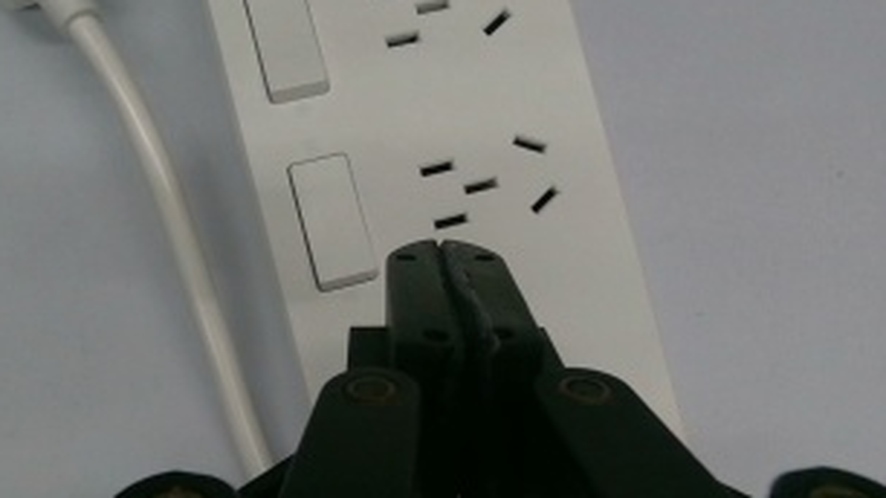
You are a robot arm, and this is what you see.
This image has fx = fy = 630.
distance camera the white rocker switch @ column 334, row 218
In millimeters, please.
roughly 140 mm

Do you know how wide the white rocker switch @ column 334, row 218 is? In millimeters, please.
roughly 14 mm

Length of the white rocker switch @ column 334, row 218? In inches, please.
roughly 1.1 in

